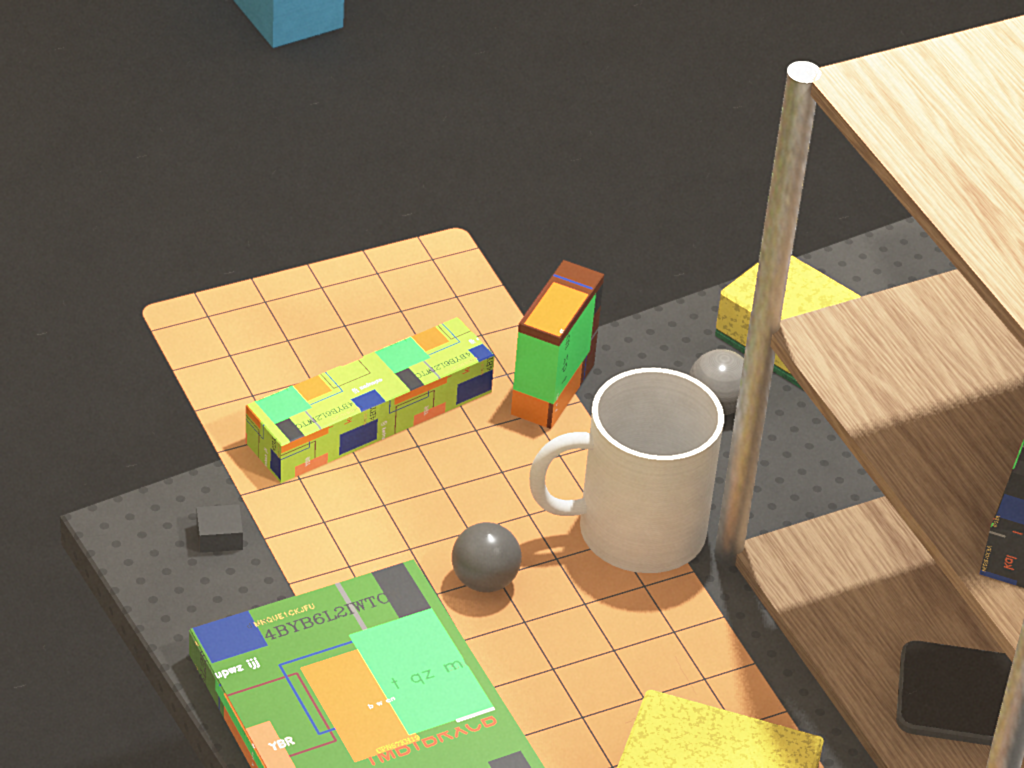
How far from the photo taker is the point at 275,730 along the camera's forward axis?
1.834 metres

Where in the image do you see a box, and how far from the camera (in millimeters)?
[556,344], 2010 millimeters

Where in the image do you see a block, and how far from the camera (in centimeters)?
[219,528], 195.8 centimeters

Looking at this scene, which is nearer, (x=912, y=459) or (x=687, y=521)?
(x=912, y=459)

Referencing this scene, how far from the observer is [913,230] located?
87.76 inches

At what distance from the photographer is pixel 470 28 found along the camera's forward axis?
3.475 metres

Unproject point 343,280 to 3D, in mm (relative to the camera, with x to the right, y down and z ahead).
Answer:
(-114, -70, 2153)

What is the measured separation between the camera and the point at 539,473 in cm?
194.4

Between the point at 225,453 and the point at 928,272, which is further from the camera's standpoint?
the point at 928,272

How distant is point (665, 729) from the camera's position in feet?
6.062

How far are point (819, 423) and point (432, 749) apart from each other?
15.59 inches

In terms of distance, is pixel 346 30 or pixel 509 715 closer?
pixel 509 715

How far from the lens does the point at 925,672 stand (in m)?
1.905

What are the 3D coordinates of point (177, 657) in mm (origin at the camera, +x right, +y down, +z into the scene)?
(-199, 163, 1901)

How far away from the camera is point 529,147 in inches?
131.21

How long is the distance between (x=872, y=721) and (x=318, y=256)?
1402mm

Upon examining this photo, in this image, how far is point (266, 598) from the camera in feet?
6.363

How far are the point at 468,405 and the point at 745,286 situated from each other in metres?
0.203

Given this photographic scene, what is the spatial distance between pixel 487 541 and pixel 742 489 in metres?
0.158
